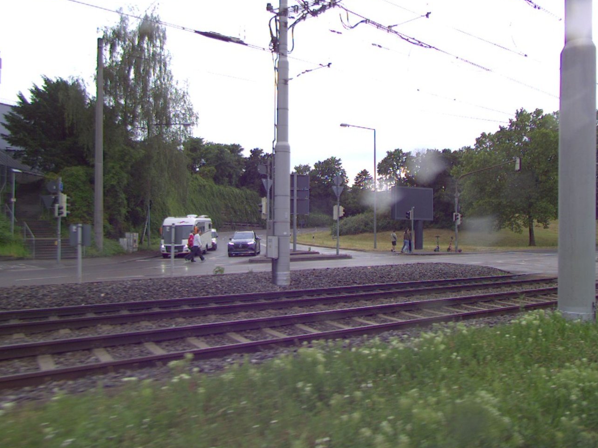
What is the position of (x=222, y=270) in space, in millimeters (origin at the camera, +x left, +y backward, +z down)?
(2283, -13691, 1338)

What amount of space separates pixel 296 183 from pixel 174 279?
22.7m

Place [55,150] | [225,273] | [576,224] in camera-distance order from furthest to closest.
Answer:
[55,150] > [225,273] > [576,224]

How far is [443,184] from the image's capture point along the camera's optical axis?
71.8 m

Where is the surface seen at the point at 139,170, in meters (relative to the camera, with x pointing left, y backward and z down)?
(12.52, -35.94, -4.01)

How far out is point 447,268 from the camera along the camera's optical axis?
17.0 m

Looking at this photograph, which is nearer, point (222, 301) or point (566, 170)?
point (566, 170)

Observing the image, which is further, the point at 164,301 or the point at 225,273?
the point at 225,273

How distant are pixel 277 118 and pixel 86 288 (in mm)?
6815

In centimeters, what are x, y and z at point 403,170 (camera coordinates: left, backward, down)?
(-1729, -7660, -855)

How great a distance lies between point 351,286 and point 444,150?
65.3 metres

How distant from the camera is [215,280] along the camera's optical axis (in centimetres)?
1212

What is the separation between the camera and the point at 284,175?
44.1ft

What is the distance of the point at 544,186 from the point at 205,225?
1498 inches

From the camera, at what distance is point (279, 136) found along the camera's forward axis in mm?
13414

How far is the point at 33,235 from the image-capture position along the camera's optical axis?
2767 cm

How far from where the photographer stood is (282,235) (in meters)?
13.4

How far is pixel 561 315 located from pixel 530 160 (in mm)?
53790

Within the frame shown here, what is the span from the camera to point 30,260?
22187mm

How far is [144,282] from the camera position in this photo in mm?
11043

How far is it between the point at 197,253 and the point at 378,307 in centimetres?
1850

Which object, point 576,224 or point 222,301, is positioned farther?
point 222,301

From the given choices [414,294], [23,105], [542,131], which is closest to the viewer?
[414,294]
